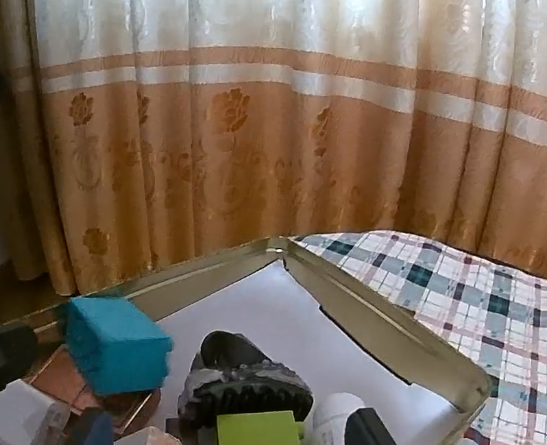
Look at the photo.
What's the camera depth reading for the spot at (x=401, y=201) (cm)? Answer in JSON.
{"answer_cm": 62.9}

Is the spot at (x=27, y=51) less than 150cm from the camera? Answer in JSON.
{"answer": true}

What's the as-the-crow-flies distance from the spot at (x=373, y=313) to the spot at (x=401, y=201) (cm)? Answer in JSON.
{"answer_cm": 39.4}

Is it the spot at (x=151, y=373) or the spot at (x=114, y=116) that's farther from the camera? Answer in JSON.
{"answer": "spot at (x=114, y=116)"}

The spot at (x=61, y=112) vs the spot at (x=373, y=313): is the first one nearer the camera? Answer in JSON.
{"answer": false}

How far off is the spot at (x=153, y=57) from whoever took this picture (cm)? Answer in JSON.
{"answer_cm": 73.4}

